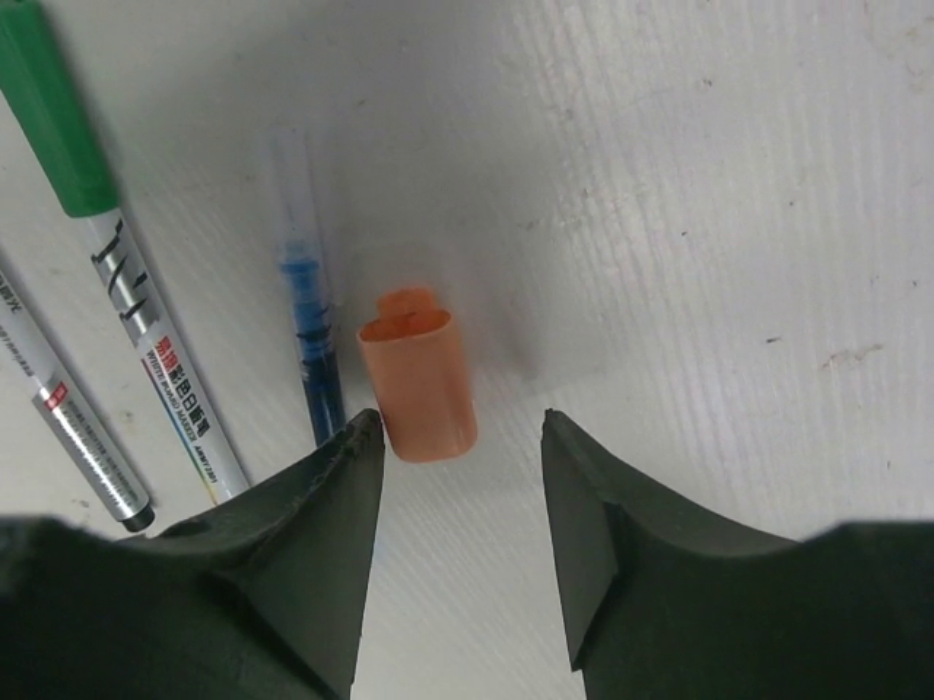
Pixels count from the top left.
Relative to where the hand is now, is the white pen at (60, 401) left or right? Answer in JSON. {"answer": "left"}
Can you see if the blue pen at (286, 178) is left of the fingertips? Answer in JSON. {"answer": true}
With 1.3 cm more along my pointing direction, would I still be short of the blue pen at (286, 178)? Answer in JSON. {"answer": true}
